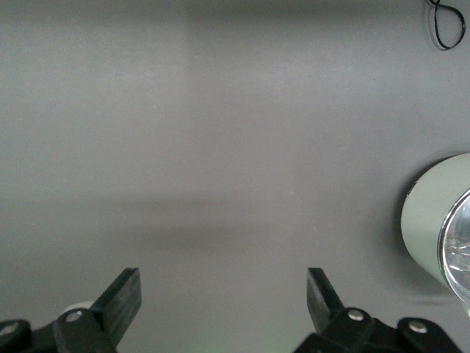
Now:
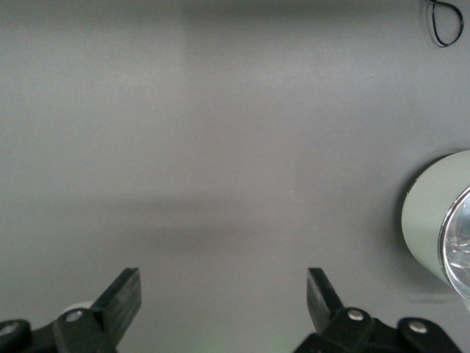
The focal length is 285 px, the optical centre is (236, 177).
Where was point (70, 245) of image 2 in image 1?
[69, 243]
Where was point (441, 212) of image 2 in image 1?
[441, 215]
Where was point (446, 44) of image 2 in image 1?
[447, 47]
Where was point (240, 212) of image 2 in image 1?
[240, 212]
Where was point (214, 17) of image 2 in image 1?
[217, 16]
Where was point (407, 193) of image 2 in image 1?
[407, 195]
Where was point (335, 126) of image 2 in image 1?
[336, 128]
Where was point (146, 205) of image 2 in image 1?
[146, 204]
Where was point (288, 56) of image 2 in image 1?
[291, 57]
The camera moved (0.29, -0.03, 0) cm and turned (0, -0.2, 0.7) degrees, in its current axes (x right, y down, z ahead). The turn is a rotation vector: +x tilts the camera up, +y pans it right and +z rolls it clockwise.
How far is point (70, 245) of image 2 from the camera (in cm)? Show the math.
Match in image 1: (69, 243)
Lens distortion: small
Corrected for the turn = (69, 243) rotated by (0, 0.2, -0.7) degrees = (71, 245)
Parallax in x = 71 − 70 = 1 px, too small to triangulate
Estimated depth ≈ 60.2 cm
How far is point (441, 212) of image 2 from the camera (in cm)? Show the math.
Match in image 1: (441, 215)
Lens distortion: small
Corrected for the turn = (441, 215) rotated by (0, 0.2, -0.7) degrees = (443, 213)
Parallax in x = 443 − 441 = 2 px, too small to triangulate
Estimated depth ≈ 42.9 cm
